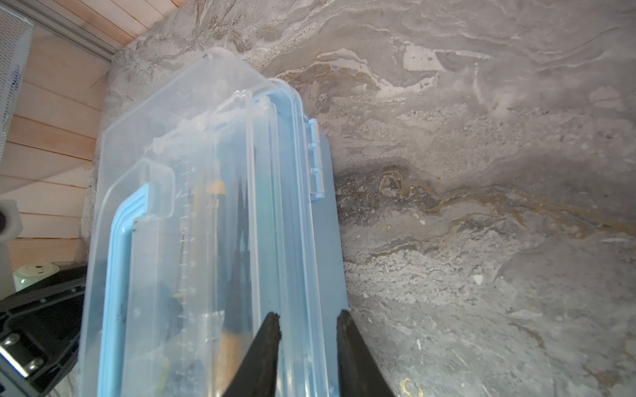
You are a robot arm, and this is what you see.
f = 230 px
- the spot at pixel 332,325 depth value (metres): 0.15
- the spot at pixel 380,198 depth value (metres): 0.19
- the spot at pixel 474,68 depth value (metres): 0.17
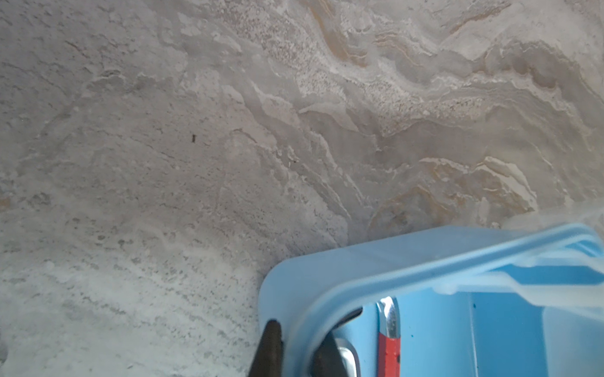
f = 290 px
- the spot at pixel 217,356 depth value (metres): 0.15
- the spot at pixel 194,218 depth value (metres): 0.14
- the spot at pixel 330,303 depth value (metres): 0.09
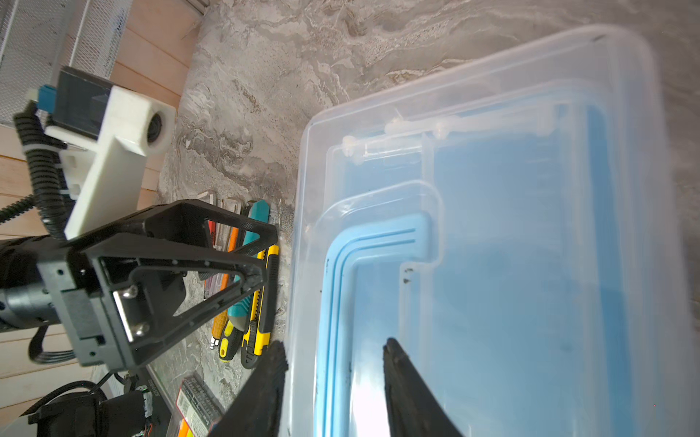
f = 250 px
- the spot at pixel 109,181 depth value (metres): 0.15
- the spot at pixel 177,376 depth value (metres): 0.40
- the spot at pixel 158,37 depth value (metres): 0.57
